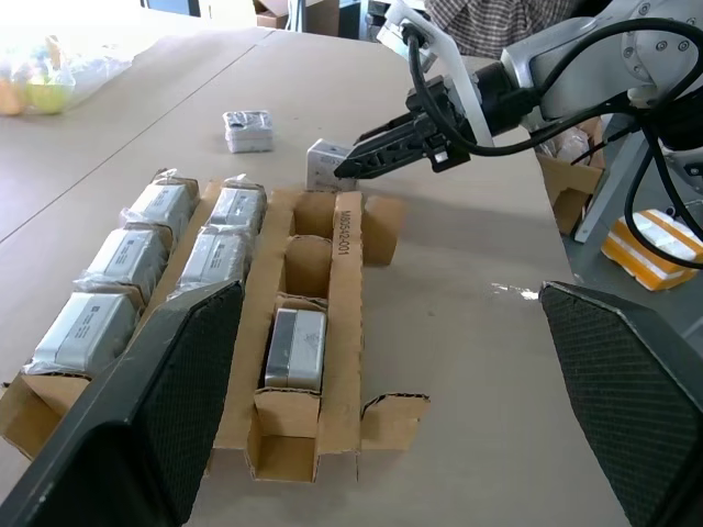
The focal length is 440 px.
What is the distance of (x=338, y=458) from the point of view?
18.8 cm

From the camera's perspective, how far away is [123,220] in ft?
0.758

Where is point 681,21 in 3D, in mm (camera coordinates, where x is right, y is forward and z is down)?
(174, 226, -129)

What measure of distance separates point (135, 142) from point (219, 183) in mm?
156

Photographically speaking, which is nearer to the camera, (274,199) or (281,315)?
(281,315)

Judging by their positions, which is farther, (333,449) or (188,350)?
(333,449)

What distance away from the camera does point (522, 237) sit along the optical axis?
326 mm

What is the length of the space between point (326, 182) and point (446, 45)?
134 mm

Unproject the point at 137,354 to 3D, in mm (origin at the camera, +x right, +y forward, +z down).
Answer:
(-33, 66, 14)

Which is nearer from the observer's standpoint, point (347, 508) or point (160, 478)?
point (160, 478)

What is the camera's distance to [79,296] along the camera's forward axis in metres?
0.187

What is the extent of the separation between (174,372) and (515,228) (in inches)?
12.30

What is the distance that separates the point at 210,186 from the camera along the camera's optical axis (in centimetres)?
28.3

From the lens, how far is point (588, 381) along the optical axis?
8.3 cm

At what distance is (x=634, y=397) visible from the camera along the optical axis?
0.070 m

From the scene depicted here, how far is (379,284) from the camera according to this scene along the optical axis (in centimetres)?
27.4

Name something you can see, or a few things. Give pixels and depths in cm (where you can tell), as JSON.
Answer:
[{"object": "cardboard divider tray", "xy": [346, 236], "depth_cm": 25.7}, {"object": "desk", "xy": [483, 361]}]

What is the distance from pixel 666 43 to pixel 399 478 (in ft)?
0.866
